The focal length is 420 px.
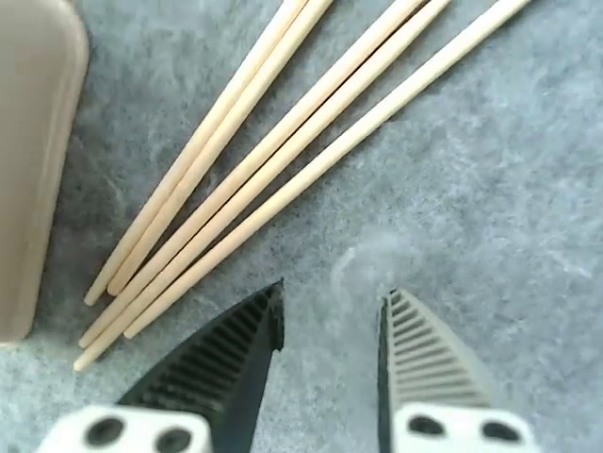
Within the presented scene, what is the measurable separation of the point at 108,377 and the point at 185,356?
115 millimetres

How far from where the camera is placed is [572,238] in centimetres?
13.5

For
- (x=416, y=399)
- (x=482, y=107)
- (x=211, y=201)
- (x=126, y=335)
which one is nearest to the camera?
(x=416, y=399)

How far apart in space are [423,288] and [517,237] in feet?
0.113

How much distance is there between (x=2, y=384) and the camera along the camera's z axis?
0.206 metres

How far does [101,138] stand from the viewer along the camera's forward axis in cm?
15.8

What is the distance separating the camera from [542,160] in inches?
5.13

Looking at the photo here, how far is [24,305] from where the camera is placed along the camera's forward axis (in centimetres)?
18.0

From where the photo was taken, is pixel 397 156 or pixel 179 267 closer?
pixel 397 156

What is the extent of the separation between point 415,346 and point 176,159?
0.341 feet

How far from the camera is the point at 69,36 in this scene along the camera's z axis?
14.5 cm

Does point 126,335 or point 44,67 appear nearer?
point 44,67

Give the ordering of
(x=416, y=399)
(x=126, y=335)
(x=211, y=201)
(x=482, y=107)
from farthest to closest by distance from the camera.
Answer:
(x=126, y=335)
(x=211, y=201)
(x=482, y=107)
(x=416, y=399)

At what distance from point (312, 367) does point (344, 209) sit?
65 millimetres

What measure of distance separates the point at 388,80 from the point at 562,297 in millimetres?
91

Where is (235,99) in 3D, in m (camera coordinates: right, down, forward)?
(-0.022, -0.042, 0.140)

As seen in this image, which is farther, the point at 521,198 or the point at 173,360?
the point at 521,198

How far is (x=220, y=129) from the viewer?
5.61 inches

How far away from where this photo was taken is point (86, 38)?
148 millimetres

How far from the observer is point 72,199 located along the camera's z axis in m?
0.167

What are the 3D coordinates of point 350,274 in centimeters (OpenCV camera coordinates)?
(1.8, 1.7, 15.3)

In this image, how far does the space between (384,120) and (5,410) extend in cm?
22.7

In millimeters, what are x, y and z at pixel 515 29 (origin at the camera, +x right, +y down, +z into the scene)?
(61, -56, 122)
